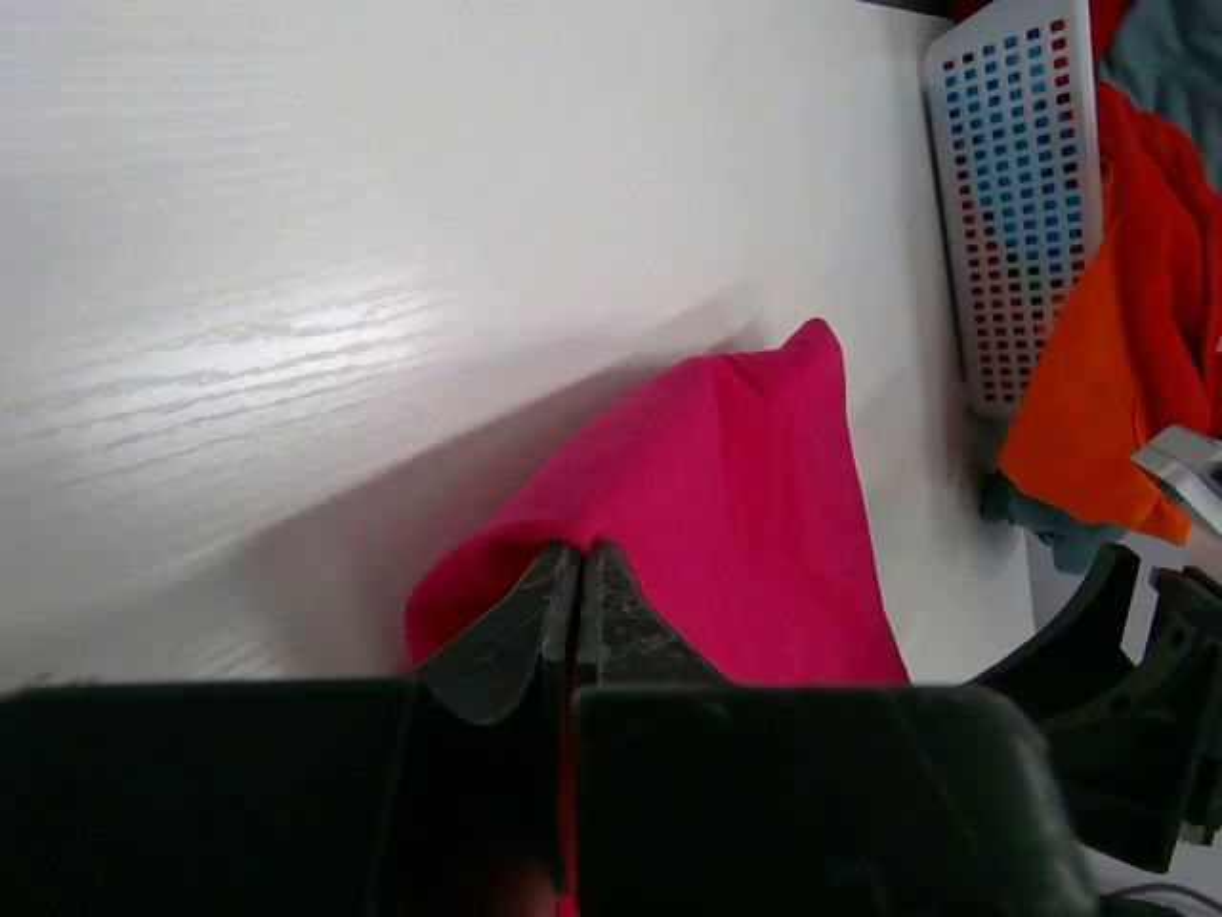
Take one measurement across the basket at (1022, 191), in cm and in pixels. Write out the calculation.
Actual size ≈ 10.4 cm
Opposite edges: (942, 213), (1100, 201)
Apparent size = sqrt((1100 - 942)^2 + (213 - 201)^2) = 158 px
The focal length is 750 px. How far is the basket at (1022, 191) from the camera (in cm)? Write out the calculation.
Depth = focal length * actual size / apparent size = 750 * 10.4 / 158 = 49.4 cm
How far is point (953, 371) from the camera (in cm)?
57.8
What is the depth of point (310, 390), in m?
0.18
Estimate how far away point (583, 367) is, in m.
0.25
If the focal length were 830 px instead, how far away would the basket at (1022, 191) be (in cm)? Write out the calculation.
Depth = focal length * actual size / apparent size = 830 * 10.4 / 158 = 54.6 cm
